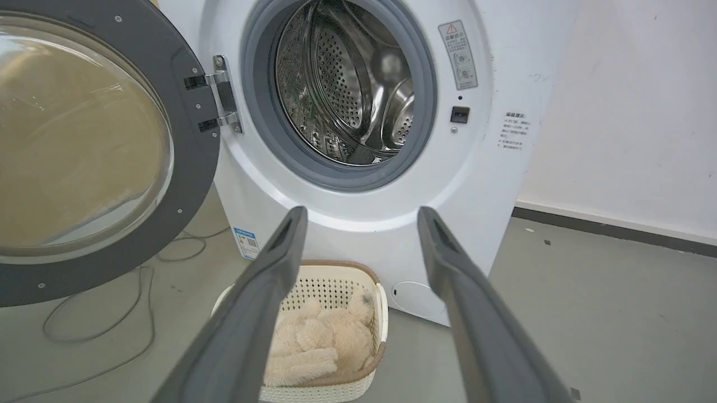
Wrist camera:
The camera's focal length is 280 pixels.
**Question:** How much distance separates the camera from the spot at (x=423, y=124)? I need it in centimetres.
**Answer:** 40.1cm

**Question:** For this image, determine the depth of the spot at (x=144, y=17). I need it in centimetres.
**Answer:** 36.3cm

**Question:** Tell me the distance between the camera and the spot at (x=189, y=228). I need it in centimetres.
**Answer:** 95.7cm

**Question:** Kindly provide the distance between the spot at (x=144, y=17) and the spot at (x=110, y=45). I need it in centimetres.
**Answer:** 6.2cm

